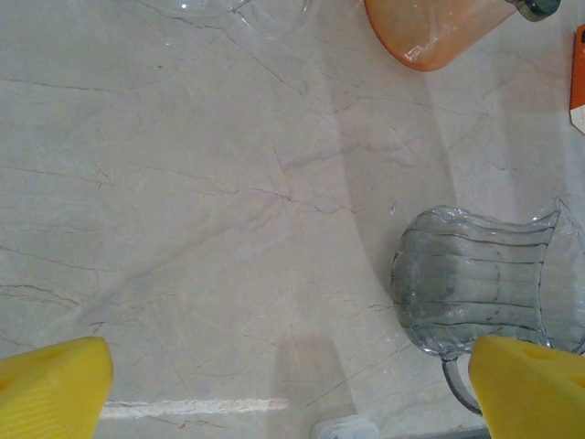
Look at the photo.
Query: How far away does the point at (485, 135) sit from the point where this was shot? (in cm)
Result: About 33.2 cm
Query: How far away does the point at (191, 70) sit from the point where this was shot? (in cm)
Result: About 19.0 cm
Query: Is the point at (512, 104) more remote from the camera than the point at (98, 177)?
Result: Yes
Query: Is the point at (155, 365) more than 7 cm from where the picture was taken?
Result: Yes
